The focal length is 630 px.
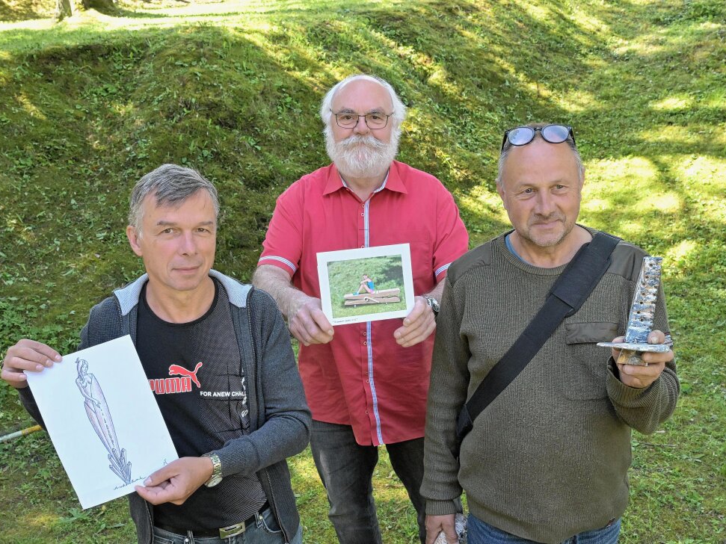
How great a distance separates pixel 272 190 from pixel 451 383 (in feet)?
21.3

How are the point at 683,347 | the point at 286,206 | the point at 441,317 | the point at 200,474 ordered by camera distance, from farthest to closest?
the point at 683,347
the point at 286,206
the point at 441,317
the point at 200,474

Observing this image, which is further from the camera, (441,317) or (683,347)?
(683,347)

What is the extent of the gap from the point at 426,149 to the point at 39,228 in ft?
19.6

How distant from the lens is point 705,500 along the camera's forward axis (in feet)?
15.9

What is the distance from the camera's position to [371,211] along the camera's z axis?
324 centimetres

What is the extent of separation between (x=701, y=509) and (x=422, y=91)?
29.7 ft

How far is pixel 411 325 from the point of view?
8.92 feet

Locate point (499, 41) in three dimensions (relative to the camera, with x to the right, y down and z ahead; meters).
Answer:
(3.25, -5.47, 14.86)

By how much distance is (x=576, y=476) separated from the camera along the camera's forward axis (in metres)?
2.31

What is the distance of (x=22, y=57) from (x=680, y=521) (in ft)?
32.7

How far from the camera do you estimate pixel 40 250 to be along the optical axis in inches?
291

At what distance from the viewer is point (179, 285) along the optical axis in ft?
7.61

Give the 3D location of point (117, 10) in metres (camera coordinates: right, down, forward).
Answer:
(-5.45, -5.79, 14.03)

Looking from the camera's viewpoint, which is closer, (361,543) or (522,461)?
(522,461)

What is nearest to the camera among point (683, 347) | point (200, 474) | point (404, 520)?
point (200, 474)

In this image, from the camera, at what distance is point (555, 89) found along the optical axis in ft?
46.1

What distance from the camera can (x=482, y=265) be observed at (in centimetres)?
252

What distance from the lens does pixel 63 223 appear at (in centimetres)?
775

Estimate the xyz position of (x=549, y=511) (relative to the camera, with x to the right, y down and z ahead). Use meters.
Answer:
(0.69, 0.89, 2.32)

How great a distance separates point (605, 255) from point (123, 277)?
6.21m

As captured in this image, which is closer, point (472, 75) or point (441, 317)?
point (441, 317)

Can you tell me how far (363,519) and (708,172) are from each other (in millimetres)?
9298
